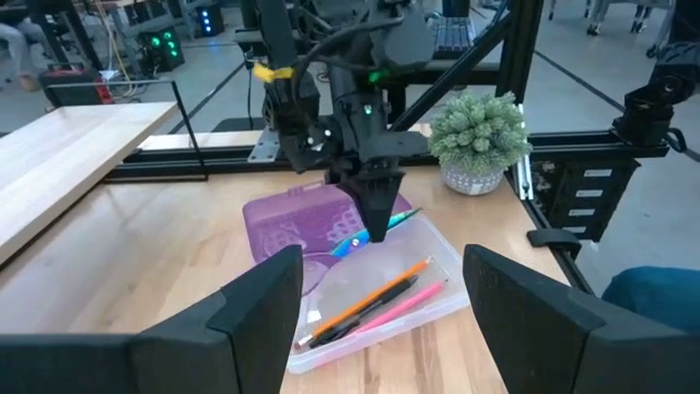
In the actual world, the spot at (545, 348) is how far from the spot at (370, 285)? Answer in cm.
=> Close to 34.6 cm.
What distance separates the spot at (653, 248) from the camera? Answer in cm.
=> 147.9 cm or so.
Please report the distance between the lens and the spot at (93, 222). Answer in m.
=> Somewhere near 0.544 m.
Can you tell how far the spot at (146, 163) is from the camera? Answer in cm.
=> 65.4 cm or so.
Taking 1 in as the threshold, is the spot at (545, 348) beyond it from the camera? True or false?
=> True
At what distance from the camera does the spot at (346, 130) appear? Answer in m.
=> Estimated at 0.360 m.
